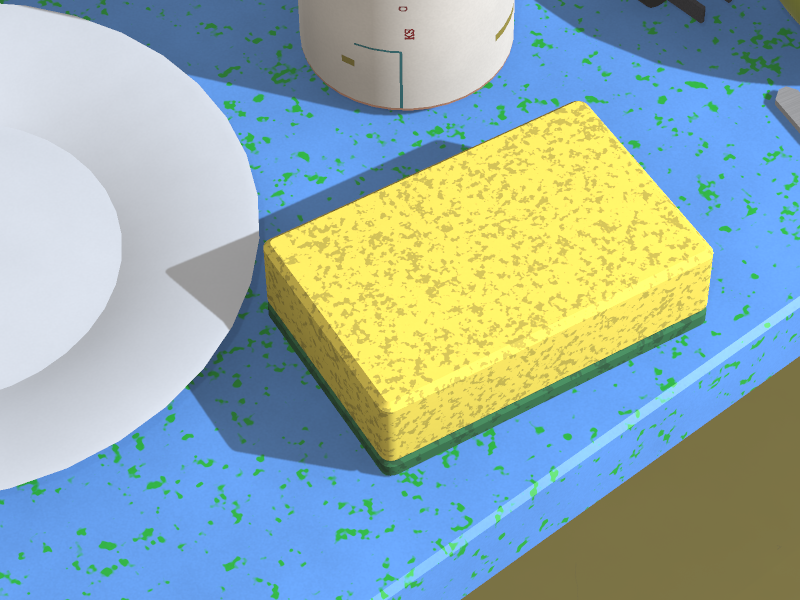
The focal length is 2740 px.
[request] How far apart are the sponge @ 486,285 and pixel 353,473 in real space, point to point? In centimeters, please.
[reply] 6.3 cm
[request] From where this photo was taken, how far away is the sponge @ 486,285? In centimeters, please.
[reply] 74.9 cm
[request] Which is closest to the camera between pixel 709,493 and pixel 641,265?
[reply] Pixel 641,265
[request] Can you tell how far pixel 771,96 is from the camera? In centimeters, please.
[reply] 83.5 cm
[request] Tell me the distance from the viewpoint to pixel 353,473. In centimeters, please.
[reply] 75.0 cm
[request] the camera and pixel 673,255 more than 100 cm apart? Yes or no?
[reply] No
